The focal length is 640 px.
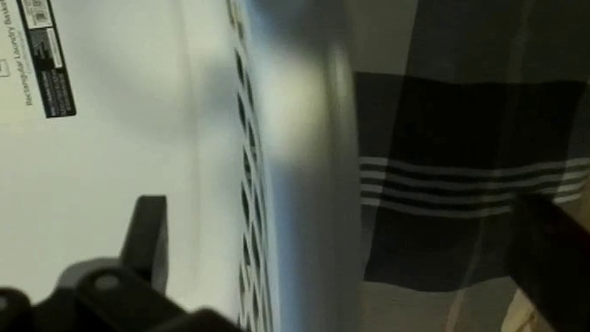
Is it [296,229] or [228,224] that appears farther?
[228,224]

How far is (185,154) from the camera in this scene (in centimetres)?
45.0

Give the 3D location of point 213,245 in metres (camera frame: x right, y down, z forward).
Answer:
(-0.061, 0.059, 0.471)

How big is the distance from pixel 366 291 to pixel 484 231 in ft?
0.31

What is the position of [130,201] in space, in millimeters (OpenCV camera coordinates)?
(-122, 27, 464)

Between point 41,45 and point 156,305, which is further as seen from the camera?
point 41,45

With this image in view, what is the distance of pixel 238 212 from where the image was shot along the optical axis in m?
0.46

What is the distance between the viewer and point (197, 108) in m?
0.44

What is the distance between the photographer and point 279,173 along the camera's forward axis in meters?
0.19

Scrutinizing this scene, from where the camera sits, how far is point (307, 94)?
179 mm

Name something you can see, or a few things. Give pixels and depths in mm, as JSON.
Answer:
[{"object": "printed label", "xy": [43, 48], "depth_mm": 419}]

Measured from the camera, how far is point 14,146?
0.45m

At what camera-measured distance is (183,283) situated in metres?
0.48

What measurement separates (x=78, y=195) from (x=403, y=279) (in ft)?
0.81

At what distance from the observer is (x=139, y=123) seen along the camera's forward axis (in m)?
0.44

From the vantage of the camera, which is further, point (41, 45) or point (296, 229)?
point (41, 45)

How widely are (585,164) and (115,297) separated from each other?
1.554 feet

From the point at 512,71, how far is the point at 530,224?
30.4 cm
